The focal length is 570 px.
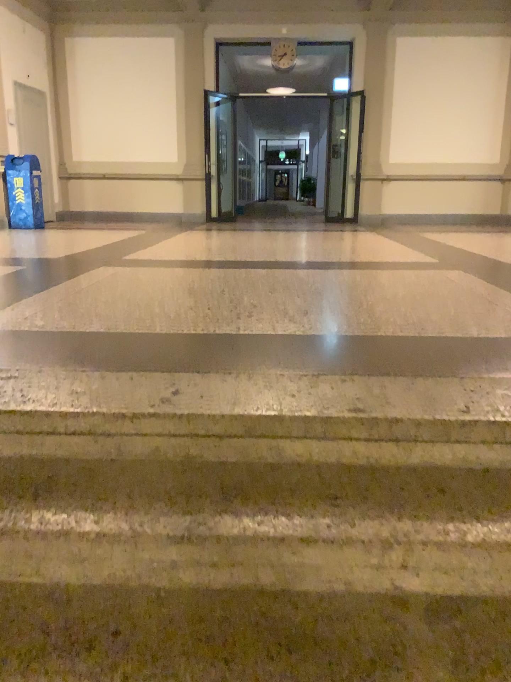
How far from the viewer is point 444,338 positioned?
7.67 ft

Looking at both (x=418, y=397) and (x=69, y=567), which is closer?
(x=69, y=567)

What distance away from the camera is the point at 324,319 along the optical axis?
2.60 meters

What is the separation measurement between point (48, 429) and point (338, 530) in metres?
0.85

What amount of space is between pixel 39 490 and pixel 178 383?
521mm

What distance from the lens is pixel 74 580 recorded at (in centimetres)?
135

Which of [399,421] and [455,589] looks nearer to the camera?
[455,589]

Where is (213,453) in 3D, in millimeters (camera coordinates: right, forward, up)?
(-117, 1596, -337)

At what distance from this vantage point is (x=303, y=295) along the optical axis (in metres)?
3.12

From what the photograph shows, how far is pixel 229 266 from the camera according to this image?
4.07m

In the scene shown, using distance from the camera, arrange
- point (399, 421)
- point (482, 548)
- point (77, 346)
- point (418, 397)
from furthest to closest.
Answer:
point (77, 346) > point (418, 397) > point (399, 421) > point (482, 548)

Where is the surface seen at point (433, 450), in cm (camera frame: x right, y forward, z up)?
(49, 156, -32)

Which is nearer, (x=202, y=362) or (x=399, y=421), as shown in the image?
(x=399, y=421)

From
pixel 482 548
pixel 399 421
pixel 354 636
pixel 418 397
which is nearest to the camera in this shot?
pixel 354 636

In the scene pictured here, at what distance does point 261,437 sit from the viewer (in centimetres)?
157

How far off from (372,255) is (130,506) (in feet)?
11.8

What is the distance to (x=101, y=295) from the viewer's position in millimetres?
3143

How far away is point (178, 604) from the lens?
1.27 m

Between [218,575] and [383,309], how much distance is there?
1817 millimetres

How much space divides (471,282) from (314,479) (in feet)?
8.60

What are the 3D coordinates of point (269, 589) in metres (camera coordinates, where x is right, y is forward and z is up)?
(0.03, 1.32, -0.59)

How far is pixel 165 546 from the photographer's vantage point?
1.29 m

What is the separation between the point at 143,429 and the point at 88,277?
2438mm
